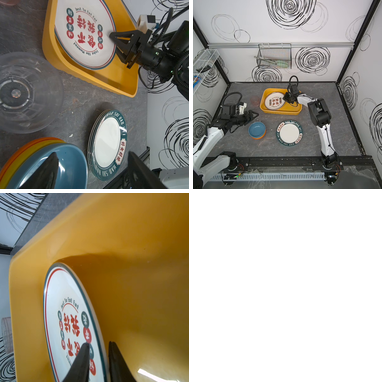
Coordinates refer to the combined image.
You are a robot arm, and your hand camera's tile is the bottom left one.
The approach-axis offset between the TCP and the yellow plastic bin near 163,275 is 0.8 in.
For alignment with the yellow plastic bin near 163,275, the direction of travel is right.
